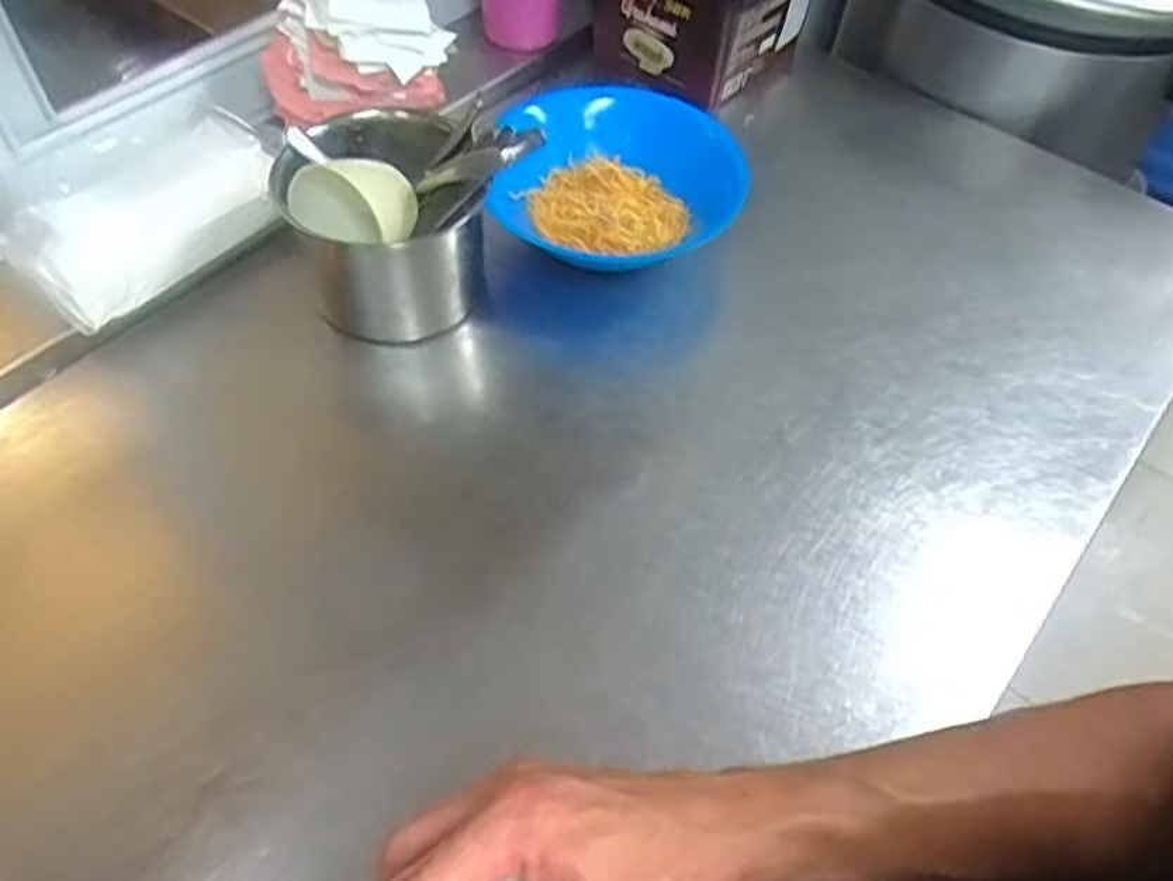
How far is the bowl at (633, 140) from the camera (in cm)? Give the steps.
Opposite edges: (493, 179), (751, 177)
True span ≈ 21.9 cm
Span in the image = √((751 − 493)² + (179 − 177)²) = 258 px
Focal length ≈ 900 px
Depth = focal length × true span ÷ span in the image = 900 × 21.9 ÷ 258 = 76.4 cm
